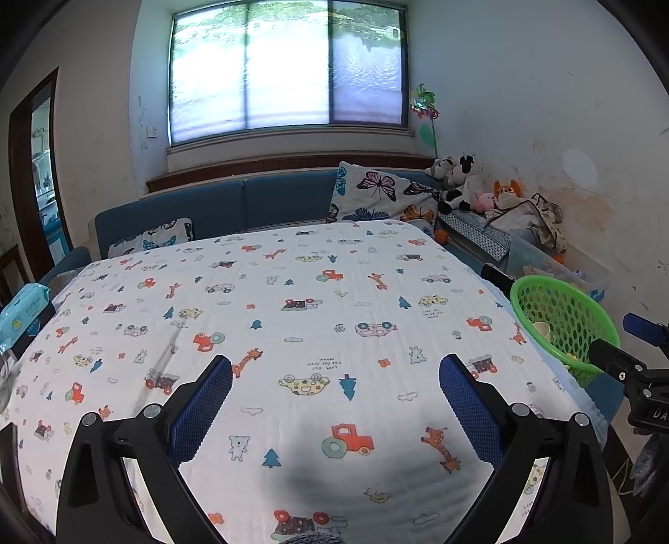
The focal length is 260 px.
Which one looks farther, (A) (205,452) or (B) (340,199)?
(B) (340,199)

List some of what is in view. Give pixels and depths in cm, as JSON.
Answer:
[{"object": "blue sofa", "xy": [234, 205], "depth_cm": 124.5}, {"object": "white cartoon-print tablecloth", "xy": [293, 318], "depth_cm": 34.0}]

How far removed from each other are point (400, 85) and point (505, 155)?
1.300 m

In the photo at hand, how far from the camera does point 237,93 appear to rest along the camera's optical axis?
5.001 ft

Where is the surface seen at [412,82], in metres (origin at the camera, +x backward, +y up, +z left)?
(-1.627, 1.737, -0.675)

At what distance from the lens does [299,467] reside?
0.566ft

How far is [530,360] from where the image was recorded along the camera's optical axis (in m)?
0.251

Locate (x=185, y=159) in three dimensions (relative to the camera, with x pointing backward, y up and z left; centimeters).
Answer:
(-161.9, 99.4, 117.2)

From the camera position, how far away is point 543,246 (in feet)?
2.791

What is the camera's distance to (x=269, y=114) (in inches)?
66.32

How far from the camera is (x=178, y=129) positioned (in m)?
1.547

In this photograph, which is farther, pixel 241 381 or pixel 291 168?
pixel 291 168

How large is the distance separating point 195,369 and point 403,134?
7.382 ft

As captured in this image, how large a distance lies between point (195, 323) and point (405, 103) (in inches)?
92.85

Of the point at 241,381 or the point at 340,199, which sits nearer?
the point at 241,381

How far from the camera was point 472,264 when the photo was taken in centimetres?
110.2

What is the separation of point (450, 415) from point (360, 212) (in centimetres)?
114.3

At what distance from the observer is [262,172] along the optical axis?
1.408m
